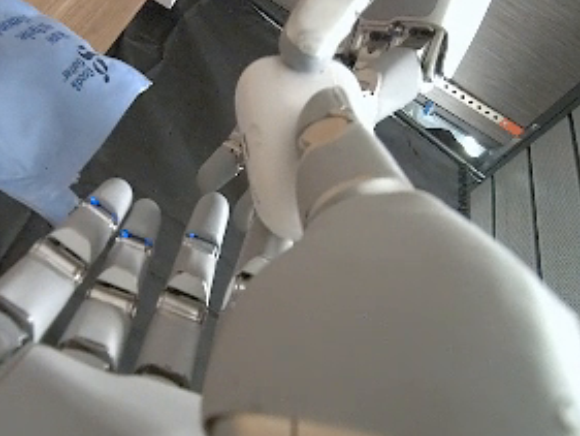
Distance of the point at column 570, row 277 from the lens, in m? 1.917 m
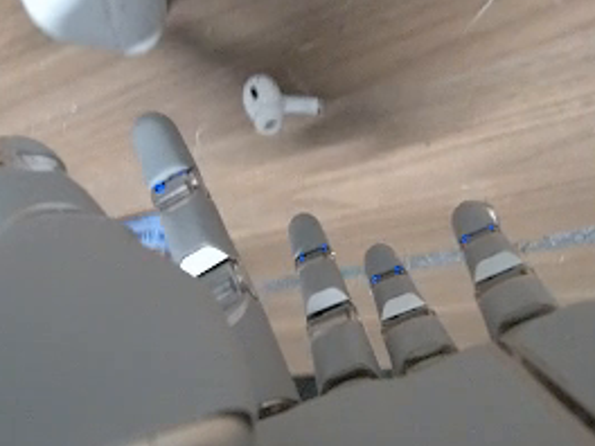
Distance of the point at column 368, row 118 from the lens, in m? 0.230 m
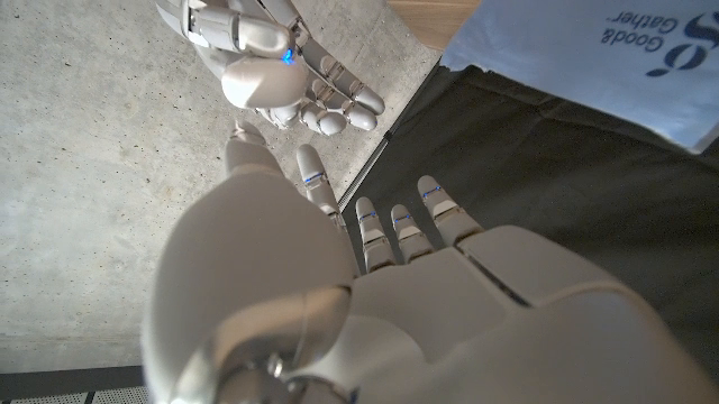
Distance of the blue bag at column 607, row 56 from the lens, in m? 0.117 m
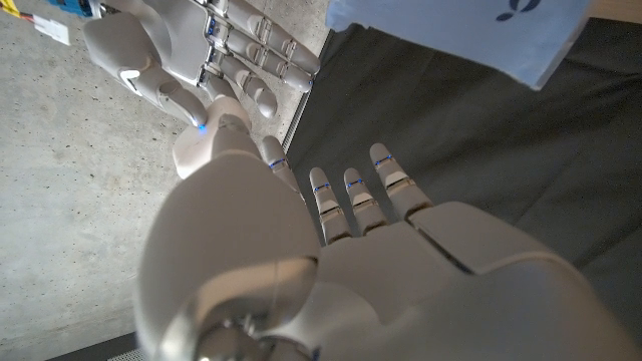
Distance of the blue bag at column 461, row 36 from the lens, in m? 0.115 m
